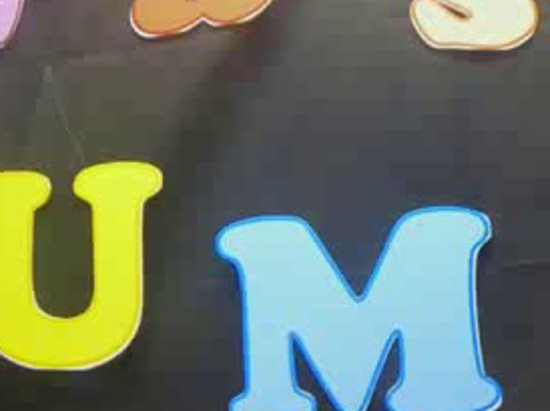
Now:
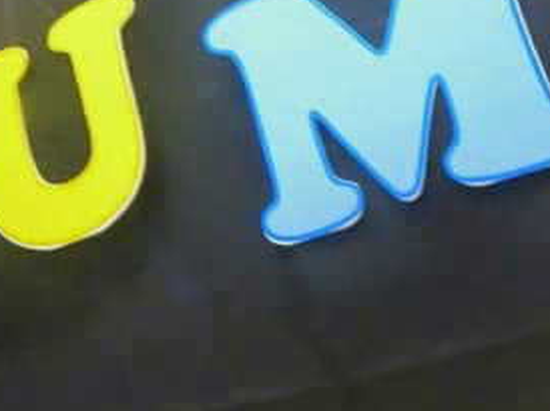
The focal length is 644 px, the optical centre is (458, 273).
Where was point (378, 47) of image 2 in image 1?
[358, 293]
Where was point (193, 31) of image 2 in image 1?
[208, 225]
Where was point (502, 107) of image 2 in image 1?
[441, 367]
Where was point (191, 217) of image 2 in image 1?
[162, 375]
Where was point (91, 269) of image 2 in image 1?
[58, 387]
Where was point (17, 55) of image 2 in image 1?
[40, 182]
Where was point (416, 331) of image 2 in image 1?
out of view
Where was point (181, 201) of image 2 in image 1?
[157, 359]
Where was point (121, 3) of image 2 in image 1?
[151, 177]
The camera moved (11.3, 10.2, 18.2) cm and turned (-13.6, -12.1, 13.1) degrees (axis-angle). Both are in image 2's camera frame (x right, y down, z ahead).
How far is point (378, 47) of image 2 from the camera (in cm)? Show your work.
Same point in image 1: (358, 293)
Lens distortion: too large to triangulate
Estimated depth ≈ 61.9 cm
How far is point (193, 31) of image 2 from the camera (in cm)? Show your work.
Same point in image 1: (208, 225)
Lens distortion: too large to triangulate
Estimated depth ≈ 63.1 cm
